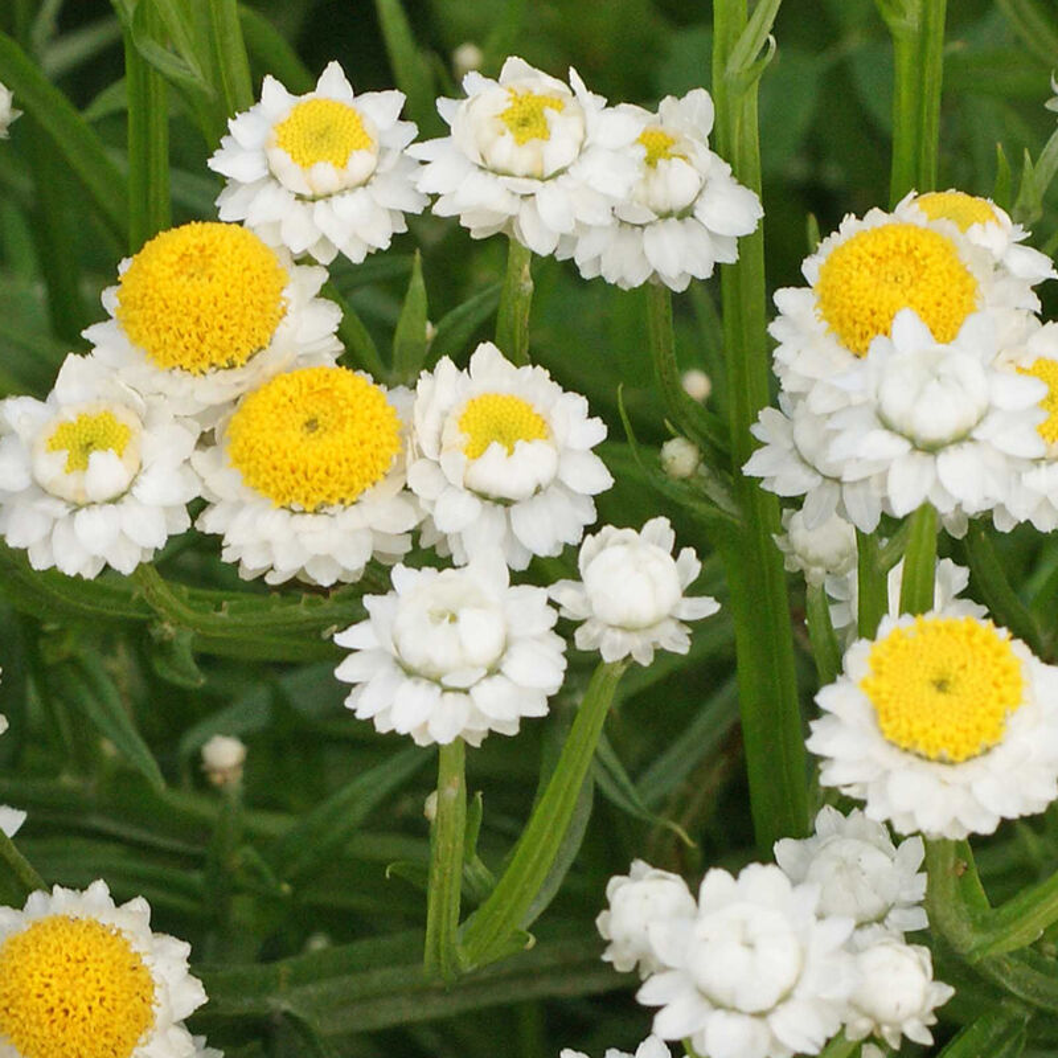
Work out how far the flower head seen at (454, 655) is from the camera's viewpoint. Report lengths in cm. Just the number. 17.9
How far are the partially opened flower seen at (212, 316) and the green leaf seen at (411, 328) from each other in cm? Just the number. 2.1
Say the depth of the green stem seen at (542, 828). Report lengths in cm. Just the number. 18.7
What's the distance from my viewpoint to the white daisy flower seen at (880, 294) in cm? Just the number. 18.4
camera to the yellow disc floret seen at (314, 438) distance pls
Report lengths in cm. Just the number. 19.0
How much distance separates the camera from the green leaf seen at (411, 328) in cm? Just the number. 21.0
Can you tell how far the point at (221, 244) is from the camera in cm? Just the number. 19.6
